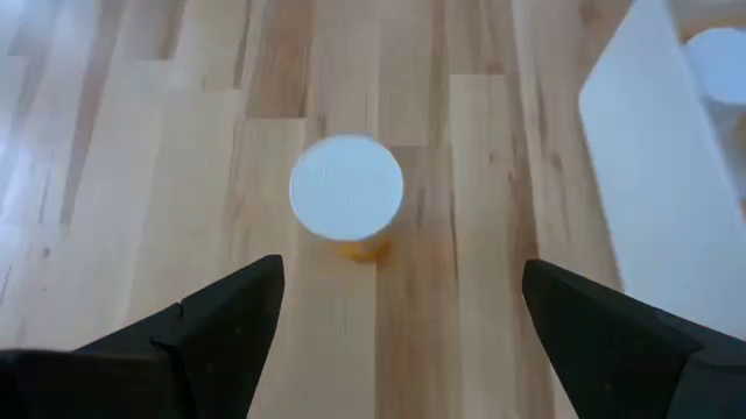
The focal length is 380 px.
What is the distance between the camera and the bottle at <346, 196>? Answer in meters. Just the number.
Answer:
0.148
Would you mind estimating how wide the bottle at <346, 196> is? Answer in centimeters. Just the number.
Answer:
4.5
